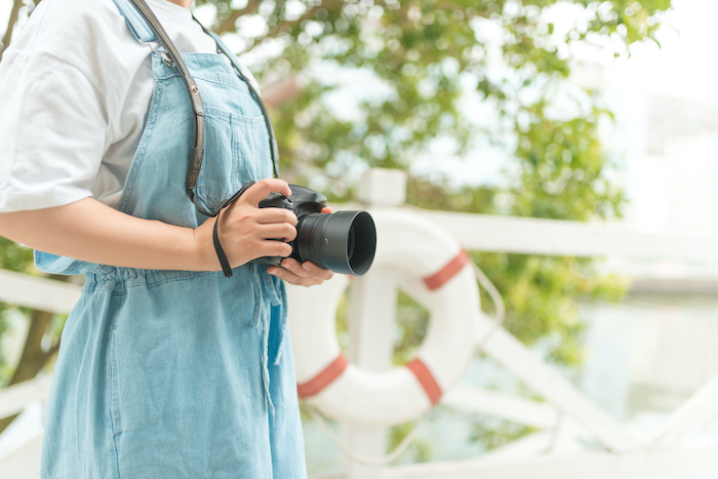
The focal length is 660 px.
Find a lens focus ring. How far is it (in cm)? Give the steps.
Pixel: (319, 239)
Edges: (318, 266), (321, 213)
Apparent size = sqrt((321 - 318)^2 + (266 - 213)^2) = 53 px
Physical size: about 7.9 cm
Depth = focal length * physical size / apparent size = 660 * 7.9 / 53 = 98.4 cm
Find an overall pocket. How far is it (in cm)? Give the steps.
Pixel: (231, 156)
Edges: (209, 210), (246, 116)
Apparent size = sqrt((246 - 209)^2 + (210 - 116)^2) = 101 px
Physical size: about 15.4 cm
Depth = focal length * physical size / apparent size = 660 * 15.4 / 101 = 100.6 cm
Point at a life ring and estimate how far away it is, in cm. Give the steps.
Pixel: (438, 348)
Edges: (325, 413), (456, 243)
Apparent size = sqrt((456 - 325)^2 + (413 - 243)^2) = 215 px
Physical size: about 60.4 cm
Depth = focal length * physical size / apparent size = 660 * 60.4 / 215 = 185.4 cm
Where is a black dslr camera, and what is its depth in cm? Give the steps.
Pixel: (325, 233)
Edges: (262, 200), (373, 258)
Apparent size = sqrt((373 - 262)^2 + (258 - 200)^2) = 125 px
Physical size: about 19.1 cm
Depth = focal length * physical size / apparent size = 660 * 19.1 / 125 = 100.8 cm
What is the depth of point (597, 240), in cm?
218.6
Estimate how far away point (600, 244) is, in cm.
219.4
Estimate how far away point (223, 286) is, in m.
1.009
